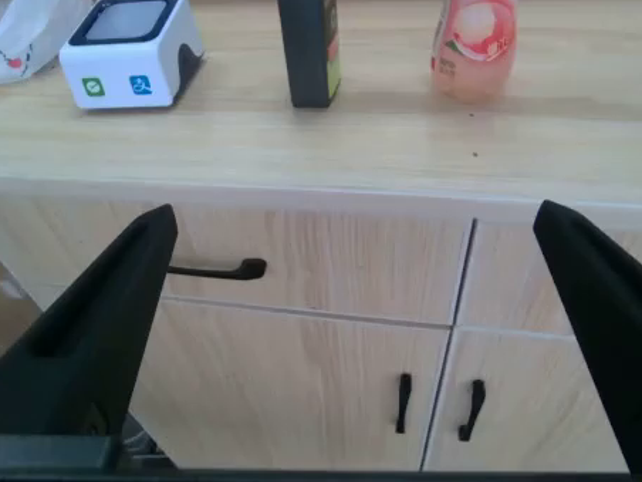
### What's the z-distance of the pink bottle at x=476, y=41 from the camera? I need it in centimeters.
35.2 centimeters

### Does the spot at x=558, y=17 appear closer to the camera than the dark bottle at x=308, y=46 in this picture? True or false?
False

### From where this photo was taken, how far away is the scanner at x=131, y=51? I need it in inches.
15.6 inches

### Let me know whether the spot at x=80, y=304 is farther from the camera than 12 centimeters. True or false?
False

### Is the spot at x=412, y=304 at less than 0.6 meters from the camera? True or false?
True

